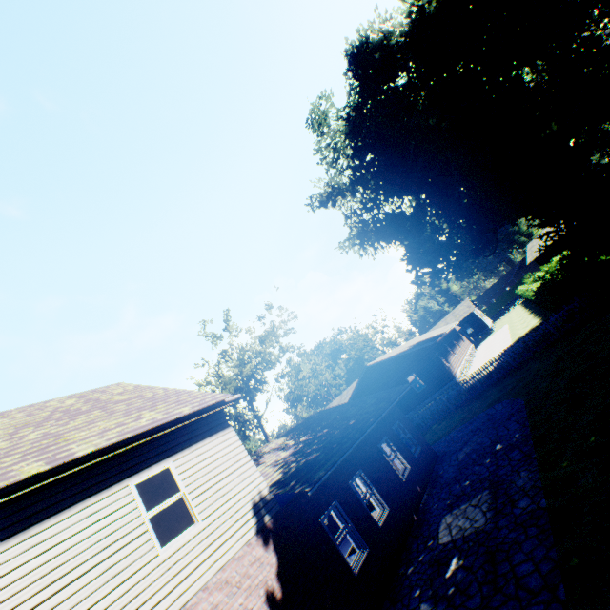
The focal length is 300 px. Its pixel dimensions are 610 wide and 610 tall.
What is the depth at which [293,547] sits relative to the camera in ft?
25.7

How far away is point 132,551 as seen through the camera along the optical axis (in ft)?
19.4

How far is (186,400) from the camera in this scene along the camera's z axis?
9672 millimetres

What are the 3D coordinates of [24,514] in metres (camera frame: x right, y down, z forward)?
(-4.97, 3.70, 5.40)

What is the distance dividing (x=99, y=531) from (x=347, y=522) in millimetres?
6740

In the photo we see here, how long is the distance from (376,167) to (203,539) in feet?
90.0

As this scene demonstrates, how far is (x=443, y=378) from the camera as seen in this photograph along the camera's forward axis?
86.3 ft

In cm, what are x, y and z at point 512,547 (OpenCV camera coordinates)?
(454, 531, 668)

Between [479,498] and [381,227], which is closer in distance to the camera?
[479,498]

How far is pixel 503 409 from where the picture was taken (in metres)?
14.6

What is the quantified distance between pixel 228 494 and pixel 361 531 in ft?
15.2

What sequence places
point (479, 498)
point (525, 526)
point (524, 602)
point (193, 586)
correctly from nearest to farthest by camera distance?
point (524, 602) → point (193, 586) → point (525, 526) → point (479, 498)

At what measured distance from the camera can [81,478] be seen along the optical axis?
6230mm

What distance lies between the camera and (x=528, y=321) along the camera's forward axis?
32.0 meters

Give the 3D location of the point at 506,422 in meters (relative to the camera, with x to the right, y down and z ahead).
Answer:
(8.54, 4.99, 12.92)

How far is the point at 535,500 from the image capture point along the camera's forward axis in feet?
24.4

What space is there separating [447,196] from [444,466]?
2142 centimetres

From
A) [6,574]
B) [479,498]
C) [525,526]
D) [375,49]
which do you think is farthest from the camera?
[375,49]

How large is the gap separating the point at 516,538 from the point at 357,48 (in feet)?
98.5

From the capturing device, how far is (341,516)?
9.55 m

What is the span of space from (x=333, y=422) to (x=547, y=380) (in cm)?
984

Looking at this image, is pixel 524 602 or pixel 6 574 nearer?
pixel 6 574
